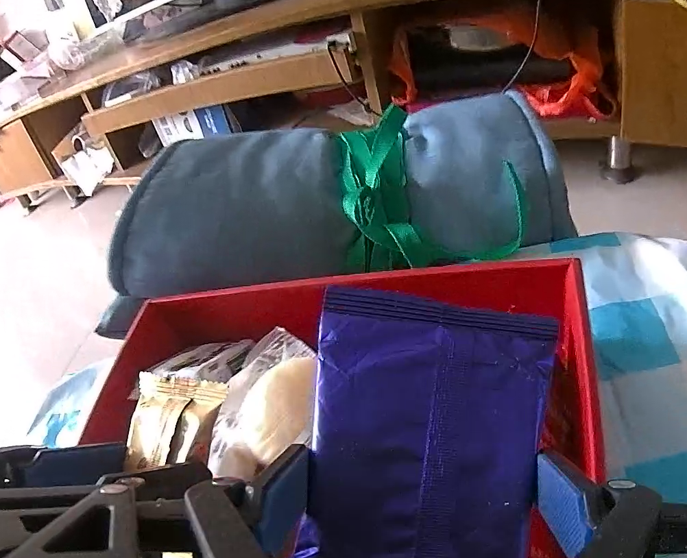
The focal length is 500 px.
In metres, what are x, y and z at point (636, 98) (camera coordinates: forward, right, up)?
(0.633, 0.417, 0.281)

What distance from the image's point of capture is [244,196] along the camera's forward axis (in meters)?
0.386

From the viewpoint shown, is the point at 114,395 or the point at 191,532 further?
the point at 114,395

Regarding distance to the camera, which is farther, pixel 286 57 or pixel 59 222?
pixel 59 222

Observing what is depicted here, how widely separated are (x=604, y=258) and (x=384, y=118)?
0.630ft

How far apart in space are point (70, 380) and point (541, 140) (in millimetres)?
453

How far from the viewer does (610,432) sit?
0.238m

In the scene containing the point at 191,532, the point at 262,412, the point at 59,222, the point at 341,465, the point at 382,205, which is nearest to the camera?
the point at 191,532

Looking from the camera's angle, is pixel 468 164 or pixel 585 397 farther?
pixel 468 164

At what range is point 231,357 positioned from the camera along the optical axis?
1.048 ft

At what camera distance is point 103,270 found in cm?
113.4

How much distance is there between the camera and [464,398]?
135mm

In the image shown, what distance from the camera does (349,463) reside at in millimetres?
133

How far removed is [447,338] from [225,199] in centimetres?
28.1

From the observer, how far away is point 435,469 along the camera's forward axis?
12.8 cm

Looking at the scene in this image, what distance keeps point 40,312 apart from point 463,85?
3.571 feet

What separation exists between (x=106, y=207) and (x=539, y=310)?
4.618 ft

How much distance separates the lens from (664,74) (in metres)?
0.585

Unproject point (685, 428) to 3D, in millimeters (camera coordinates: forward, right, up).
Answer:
(221, 182, -77)

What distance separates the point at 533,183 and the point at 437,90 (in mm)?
518

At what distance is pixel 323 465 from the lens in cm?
13.4

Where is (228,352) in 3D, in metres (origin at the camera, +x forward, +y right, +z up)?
(0.324, -0.075, -0.046)

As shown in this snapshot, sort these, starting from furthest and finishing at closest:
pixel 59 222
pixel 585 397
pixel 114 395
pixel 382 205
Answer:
pixel 59 222, pixel 382 205, pixel 114 395, pixel 585 397
